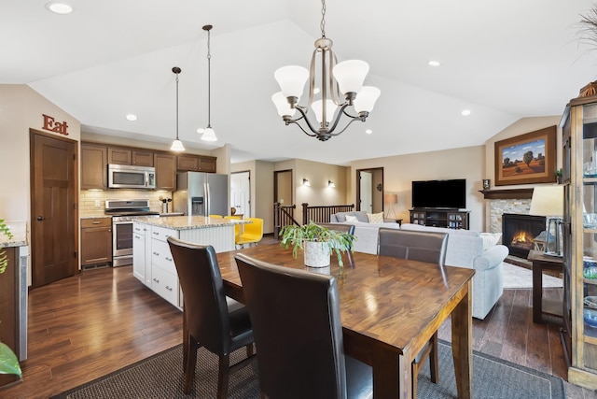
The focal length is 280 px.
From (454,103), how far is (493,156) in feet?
6.34

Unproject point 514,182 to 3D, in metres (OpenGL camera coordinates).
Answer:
(4.17, 0.32, -5.43)

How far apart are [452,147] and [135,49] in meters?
6.60

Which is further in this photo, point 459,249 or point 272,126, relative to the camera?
point 272,126

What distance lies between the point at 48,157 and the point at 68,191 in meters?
0.59

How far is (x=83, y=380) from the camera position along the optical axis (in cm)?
187

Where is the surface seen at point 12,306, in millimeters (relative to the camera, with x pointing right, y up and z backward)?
(-1951, -726, -1917)

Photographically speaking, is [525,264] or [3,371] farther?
[525,264]

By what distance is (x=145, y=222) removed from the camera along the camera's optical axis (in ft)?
11.3

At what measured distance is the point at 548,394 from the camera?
1725 mm

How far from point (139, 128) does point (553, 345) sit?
6088 millimetres

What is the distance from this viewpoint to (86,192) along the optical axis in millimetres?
5000

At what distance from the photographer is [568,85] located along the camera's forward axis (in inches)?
128

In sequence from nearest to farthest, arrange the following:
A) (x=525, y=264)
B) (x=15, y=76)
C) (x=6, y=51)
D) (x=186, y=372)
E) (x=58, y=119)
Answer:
(x=186, y=372), (x=6, y=51), (x=15, y=76), (x=58, y=119), (x=525, y=264)

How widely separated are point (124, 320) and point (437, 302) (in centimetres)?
289

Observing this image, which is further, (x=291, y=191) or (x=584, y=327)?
(x=291, y=191)

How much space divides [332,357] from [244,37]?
3.52m

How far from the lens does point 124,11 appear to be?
2.12 m

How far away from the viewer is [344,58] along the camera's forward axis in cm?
392

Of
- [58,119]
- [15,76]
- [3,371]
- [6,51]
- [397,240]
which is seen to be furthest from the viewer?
[58,119]

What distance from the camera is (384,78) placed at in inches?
170

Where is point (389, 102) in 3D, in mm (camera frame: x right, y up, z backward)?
(1621, 1729, -5008)

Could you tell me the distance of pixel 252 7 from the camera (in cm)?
265
